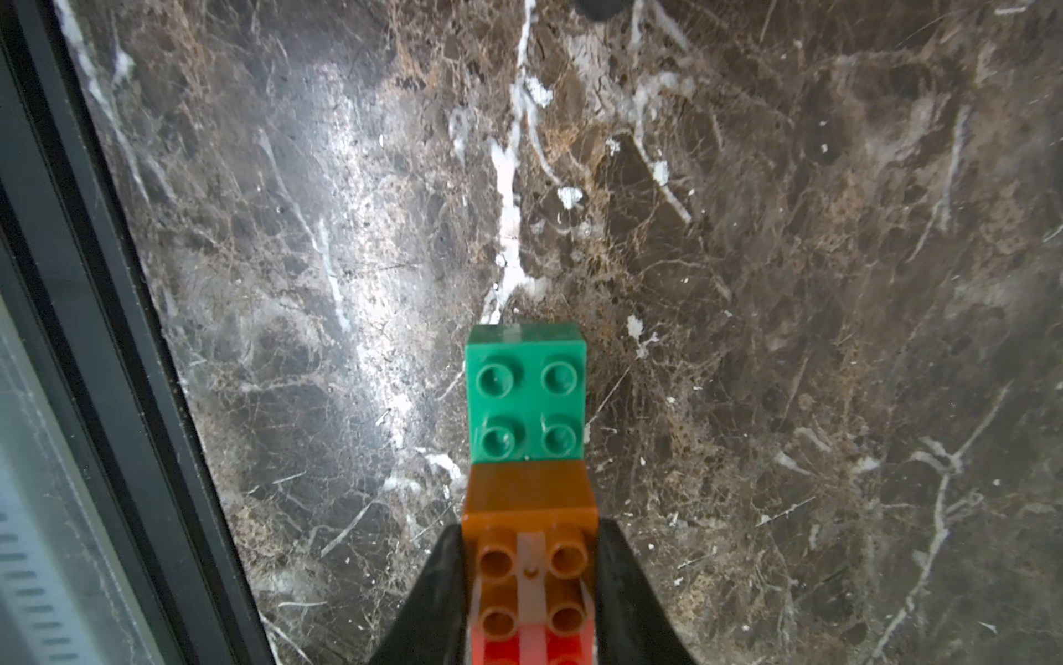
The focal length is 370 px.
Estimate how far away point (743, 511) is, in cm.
20.3
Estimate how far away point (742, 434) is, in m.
0.192
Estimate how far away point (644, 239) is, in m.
0.165
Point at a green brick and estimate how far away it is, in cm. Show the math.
Pixel: (526, 361)
Edge pixels: (467, 394), (584, 390)
Size in the image = √((584 - 467)² + (394 - 390)²) = 117 px
True size ≈ 3.1 cm
Distance = focal length · true size / size in the image = 370 · 3.1 / 117 = 9.8 cm
